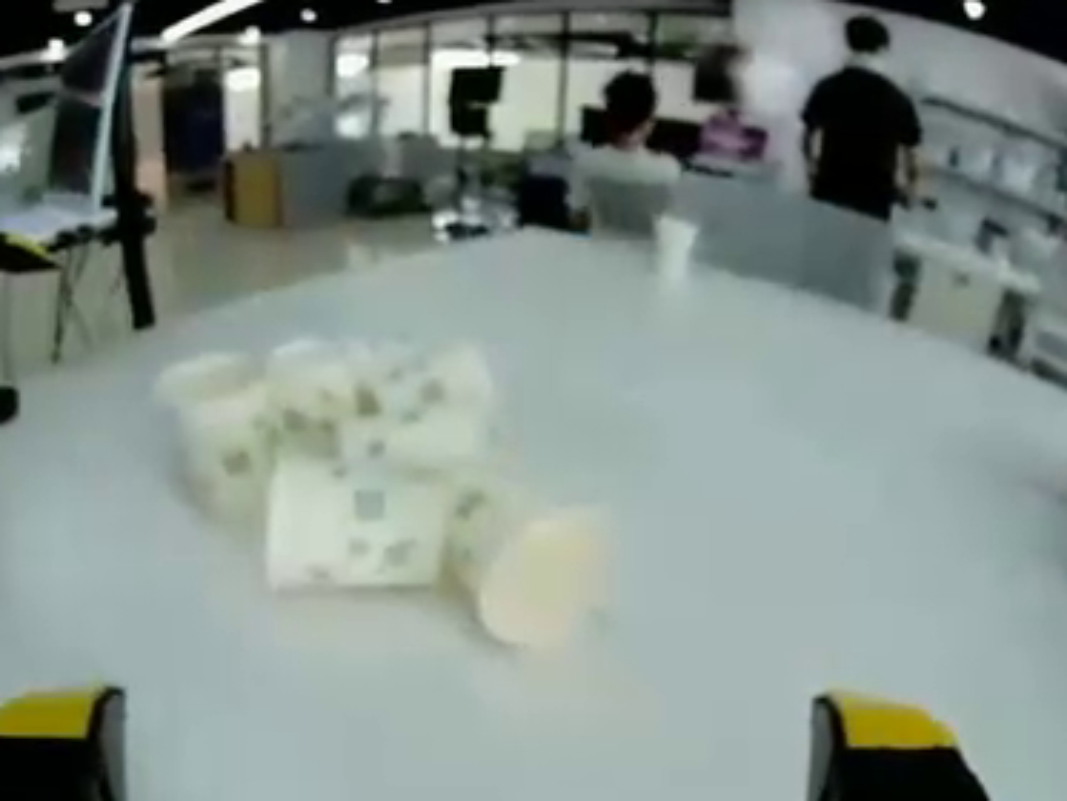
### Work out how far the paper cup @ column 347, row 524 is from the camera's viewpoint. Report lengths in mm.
About 272 mm from the camera.

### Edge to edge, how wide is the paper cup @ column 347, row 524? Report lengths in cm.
I'd estimate 5.6 cm.

